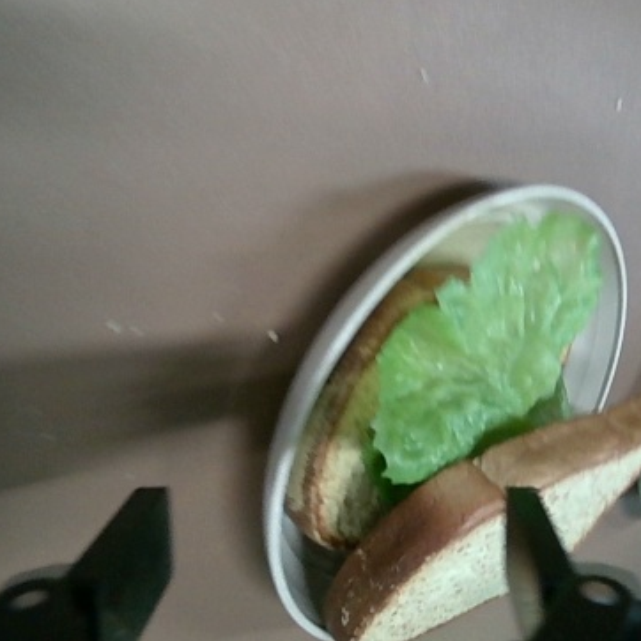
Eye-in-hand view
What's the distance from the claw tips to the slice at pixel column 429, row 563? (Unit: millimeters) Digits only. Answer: 72
